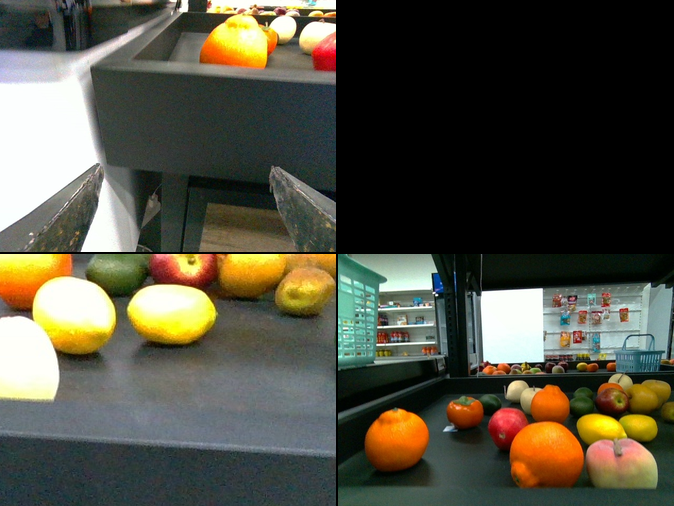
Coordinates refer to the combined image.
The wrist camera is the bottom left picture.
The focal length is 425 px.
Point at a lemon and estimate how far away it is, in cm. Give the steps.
Location: (73, 314)
Opposite edges: (50, 280), (100, 347)
Span in the image = √((100 − 50)² + (347 − 280)²) = 84 px
Physical span ≈ 7.5 cm
Depth = focal length × physical span ÷ span in the image = 425 × 7.5 ÷ 84 = 37.9 cm
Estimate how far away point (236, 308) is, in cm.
48.9
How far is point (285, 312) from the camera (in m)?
0.474
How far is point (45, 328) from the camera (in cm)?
36.0
